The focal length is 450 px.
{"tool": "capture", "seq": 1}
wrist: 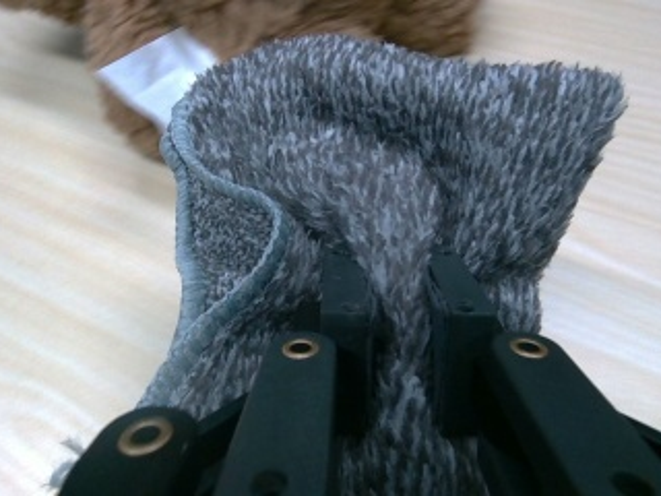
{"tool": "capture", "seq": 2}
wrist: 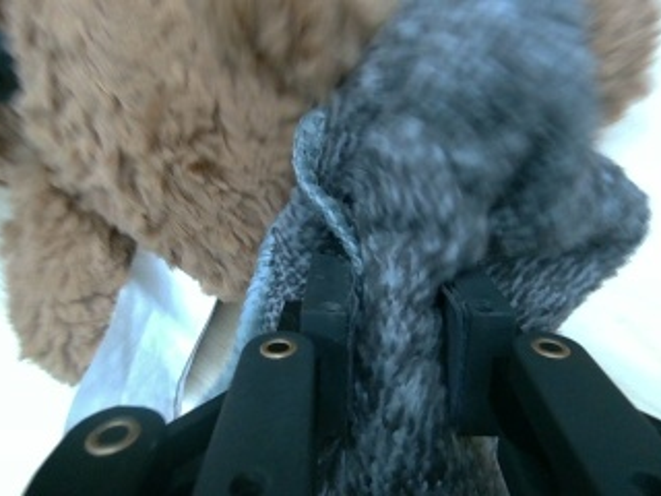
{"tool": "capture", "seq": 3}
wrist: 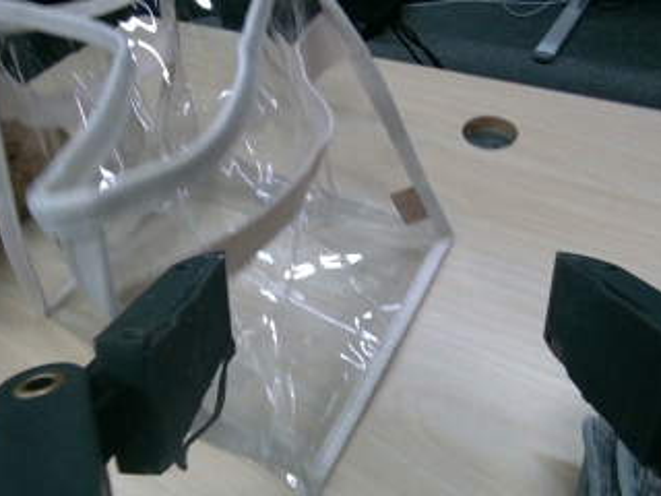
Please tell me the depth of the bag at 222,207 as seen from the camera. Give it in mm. 389 mm
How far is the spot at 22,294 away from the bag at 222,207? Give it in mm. 167 mm
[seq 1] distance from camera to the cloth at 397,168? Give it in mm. 115 mm
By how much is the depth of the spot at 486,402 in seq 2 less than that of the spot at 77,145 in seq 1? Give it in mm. 194 mm
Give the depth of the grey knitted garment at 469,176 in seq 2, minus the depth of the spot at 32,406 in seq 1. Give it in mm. -105 mm
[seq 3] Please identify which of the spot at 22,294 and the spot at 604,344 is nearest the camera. the spot at 604,344
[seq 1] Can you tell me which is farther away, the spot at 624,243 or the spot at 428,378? the spot at 624,243
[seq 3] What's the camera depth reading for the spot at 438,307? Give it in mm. 303 mm
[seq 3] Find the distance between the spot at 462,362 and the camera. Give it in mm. 277 mm
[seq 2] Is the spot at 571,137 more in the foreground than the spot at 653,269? yes
